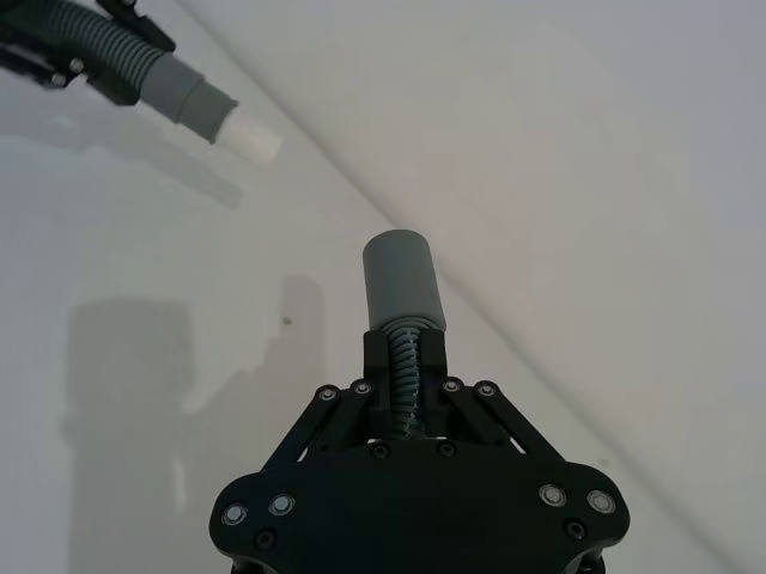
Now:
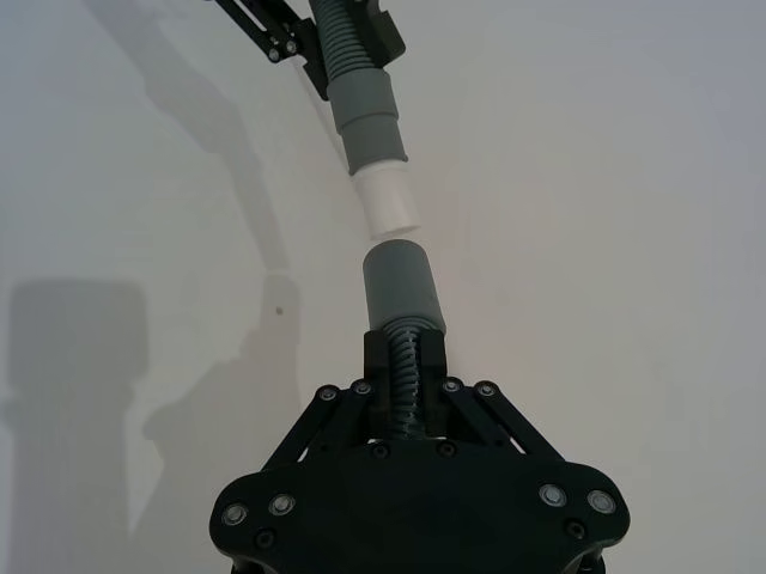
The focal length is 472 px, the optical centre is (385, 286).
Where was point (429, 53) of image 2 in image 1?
out of view
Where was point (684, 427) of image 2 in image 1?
[750, 281]
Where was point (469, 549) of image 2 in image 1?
on the gripper
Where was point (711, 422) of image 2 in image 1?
out of view
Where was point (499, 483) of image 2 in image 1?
on the gripper
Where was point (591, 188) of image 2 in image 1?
[564, 64]
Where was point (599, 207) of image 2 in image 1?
[579, 82]
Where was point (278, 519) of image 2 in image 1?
on the gripper
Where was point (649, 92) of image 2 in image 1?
out of view
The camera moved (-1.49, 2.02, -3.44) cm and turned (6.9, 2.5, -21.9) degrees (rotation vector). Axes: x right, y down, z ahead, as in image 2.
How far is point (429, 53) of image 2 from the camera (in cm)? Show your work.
Match in image 1: out of view, so can't triangulate
Depth by eye ≈ 41.4 cm
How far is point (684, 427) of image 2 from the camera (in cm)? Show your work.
Match in image 1: (750, 281)
Lens distortion: small
Corrected for the turn = (750, 281) rotated by (-6.9, -2.5, 21.9) degrees = (692, 468)
Shift in y = 468 - 427 = 41 px
Pixels from centre = 468 - 286 = 182 px
Depth = (focal length * move down - pixels from centre * move ahead) / shift = (472 * 2.02 - 182 * (-3.44)) / 41 = (953.44 - (-626.08)) / 41 = 1579.52 / 41 = 38.5 cm
